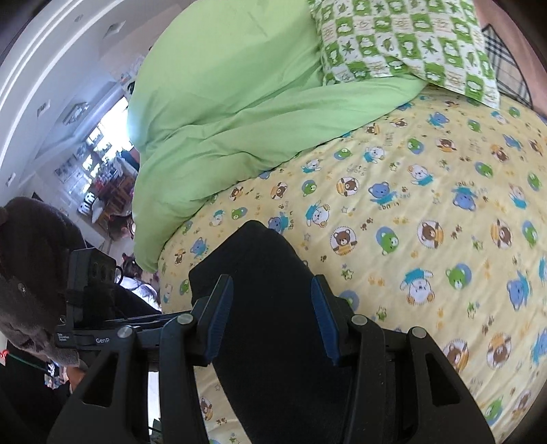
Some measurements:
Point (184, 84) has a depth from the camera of 36.6cm.
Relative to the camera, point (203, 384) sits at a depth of 18.3cm.
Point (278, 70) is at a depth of 36.3cm.
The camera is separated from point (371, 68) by 24.6cm.
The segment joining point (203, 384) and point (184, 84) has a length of 54.6cm.
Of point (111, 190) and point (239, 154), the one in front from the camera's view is point (239, 154).
